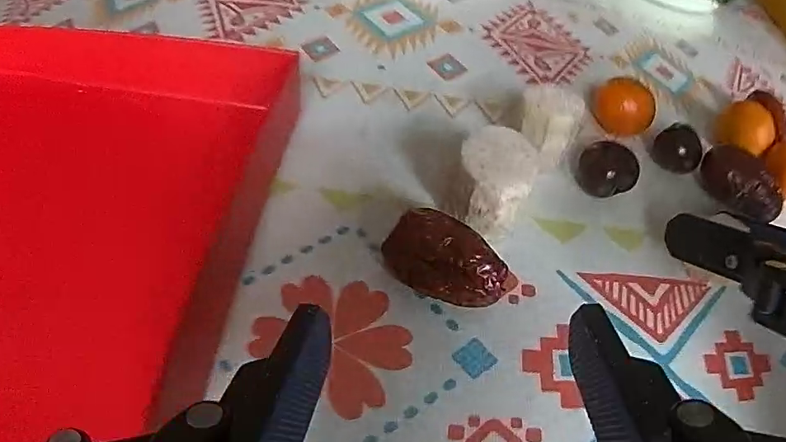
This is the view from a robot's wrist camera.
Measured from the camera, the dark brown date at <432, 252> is 16.5 centimetres away.
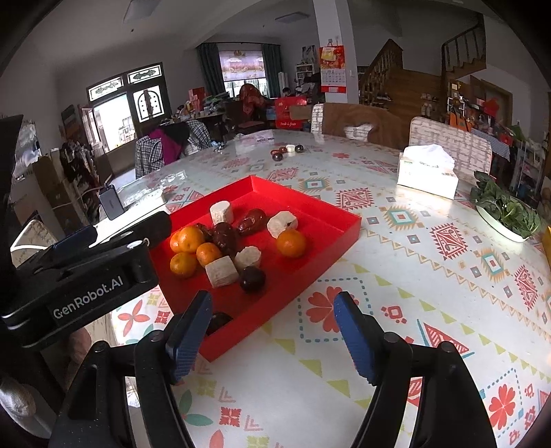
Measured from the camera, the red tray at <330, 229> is 28.7 centimetres away.
